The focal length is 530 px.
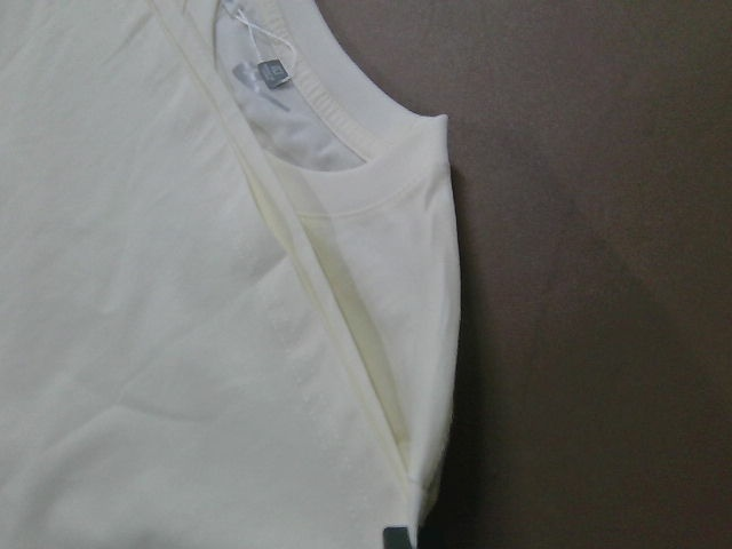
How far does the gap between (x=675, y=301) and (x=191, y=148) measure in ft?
0.735

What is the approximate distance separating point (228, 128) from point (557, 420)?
197 millimetres

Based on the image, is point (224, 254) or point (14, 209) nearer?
point (224, 254)

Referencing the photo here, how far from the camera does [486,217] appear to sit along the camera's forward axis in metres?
0.218

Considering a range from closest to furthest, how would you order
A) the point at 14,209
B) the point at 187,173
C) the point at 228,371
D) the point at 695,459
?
the point at 695,459 → the point at 228,371 → the point at 187,173 → the point at 14,209

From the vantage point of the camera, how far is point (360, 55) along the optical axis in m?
0.245

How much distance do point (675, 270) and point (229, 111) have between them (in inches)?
8.21

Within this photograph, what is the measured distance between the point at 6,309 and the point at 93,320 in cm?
5.8

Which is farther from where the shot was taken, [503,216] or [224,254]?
[224,254]

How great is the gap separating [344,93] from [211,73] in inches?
2.94

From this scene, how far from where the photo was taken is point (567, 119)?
0.705 ft

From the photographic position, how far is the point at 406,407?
20.1 cm

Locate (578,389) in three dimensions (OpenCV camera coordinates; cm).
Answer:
(7.9, 4.4, 19.8)

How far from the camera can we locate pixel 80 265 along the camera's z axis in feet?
0.891

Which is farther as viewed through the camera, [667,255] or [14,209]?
[14,209]

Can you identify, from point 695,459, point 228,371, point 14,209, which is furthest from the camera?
point 14,209

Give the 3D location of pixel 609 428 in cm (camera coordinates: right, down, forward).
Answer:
(8.8, 5.7, 19.3)

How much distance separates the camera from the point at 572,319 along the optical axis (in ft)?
0.665

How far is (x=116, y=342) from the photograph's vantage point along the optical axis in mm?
259

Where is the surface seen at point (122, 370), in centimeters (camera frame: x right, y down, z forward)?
(-11.8, 4.7, 25.6)

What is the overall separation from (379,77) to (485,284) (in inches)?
4.18

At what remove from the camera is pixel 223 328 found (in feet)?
0.804

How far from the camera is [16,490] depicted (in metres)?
0.261
